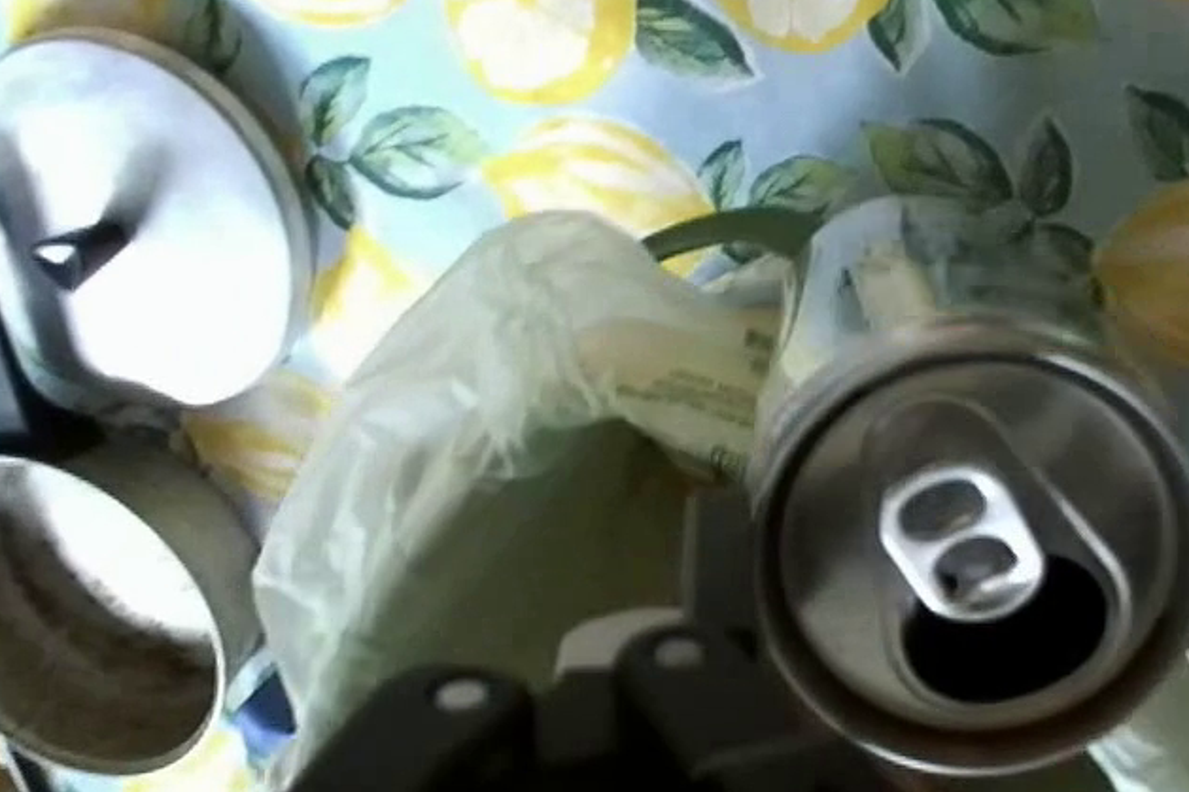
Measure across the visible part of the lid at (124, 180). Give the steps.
Actual span: about 15.4 cm
Endpoints: (73, 31), (201, 402)
Span in the image = sqrt((201 - 73)^2 + (402 - 31)^2) = 392 px
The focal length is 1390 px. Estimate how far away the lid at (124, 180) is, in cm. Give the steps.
Depth = focal length * actual span / span in the image = 1390 * 15.4 / 392 = 54.6 cm
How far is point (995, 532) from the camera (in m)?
0.16
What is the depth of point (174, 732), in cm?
65.3
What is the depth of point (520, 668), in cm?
40.7
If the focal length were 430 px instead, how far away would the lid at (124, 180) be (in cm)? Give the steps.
Depth = focal length * actual span / span in the image = 430 * 15.4 / 392 = 16.9 cm
